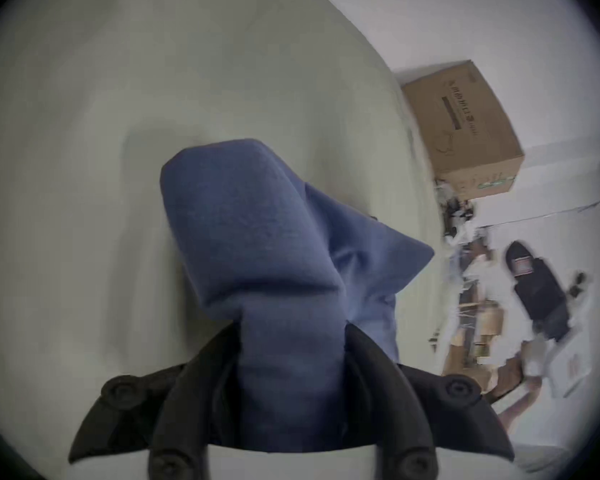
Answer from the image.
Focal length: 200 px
- the point at (244,94) camera distance: 112 millimetres.
- camera range to the point at (452,111): 674 millimetres.
- which nearer the point at (346,86) vs the point at (427,101): The point at (346,86).
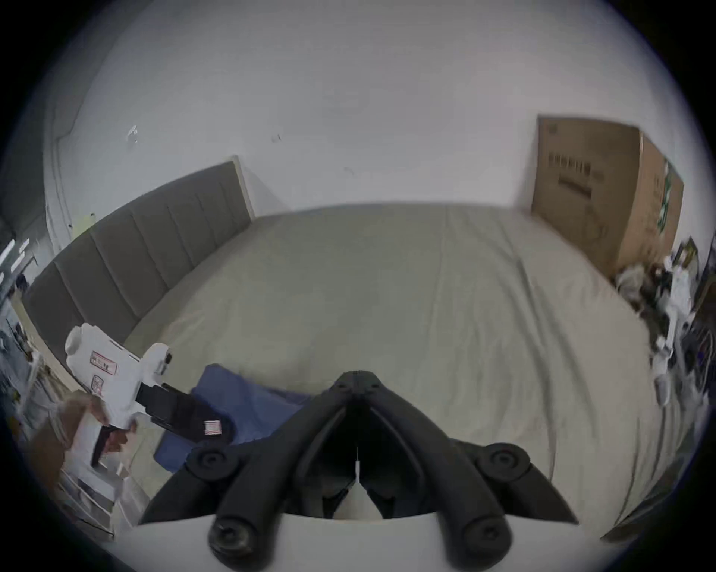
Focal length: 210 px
- the point at (420,185) camera distance: 862 millimetres.
- camera range to the point at (472,132): 662 millimetres.
- which nearer the point at (526,394) vs the point at (440,178): The point at (526,394).
